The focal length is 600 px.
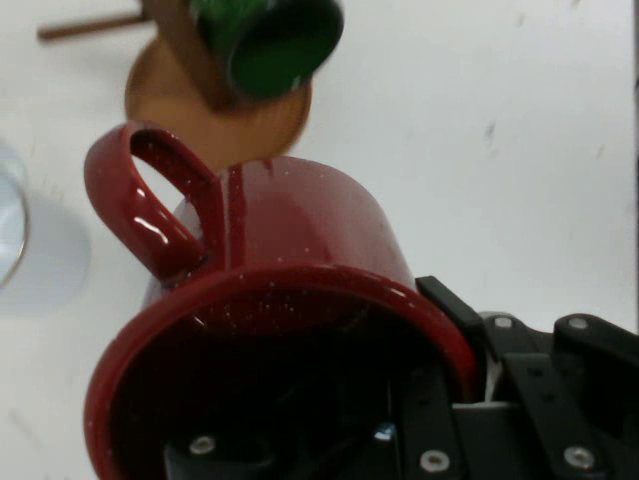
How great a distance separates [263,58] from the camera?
1.311 ft

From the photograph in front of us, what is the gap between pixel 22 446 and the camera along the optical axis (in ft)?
1.456

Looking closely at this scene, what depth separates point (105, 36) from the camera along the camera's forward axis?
1.660 feet

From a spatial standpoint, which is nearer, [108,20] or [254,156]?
[108,20]

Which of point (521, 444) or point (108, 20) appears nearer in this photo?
point (521, 444)

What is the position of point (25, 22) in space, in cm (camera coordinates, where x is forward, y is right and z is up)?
(51.5, -24.9, 18.3)

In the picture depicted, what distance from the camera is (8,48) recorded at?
1.678 feet

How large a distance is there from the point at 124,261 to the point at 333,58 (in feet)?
0.752

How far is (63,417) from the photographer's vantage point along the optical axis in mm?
445

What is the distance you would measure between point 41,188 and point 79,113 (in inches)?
2.67

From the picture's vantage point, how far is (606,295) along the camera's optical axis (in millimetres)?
430

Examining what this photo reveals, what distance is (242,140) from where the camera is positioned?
1.527ft

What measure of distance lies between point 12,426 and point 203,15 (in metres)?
0.324

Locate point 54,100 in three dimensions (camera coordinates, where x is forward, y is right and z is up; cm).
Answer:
(49.7, -21.7, 11.3)

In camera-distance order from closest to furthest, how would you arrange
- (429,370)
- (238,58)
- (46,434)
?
1. (429,370)
2. (238,58)
3. (46,434)

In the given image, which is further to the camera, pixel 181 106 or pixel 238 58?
pixel 181 106

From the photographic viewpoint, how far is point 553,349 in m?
0.148

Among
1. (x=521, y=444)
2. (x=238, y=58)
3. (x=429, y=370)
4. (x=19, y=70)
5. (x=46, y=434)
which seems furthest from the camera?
(x=19, y=70)

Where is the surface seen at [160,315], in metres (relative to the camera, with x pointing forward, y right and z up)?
(0.122, -0.032, -0.015)

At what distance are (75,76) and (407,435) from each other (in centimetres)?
48.2

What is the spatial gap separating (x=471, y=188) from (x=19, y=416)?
0.375m

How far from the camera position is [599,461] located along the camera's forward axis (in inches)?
3.60

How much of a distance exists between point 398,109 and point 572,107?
130mm
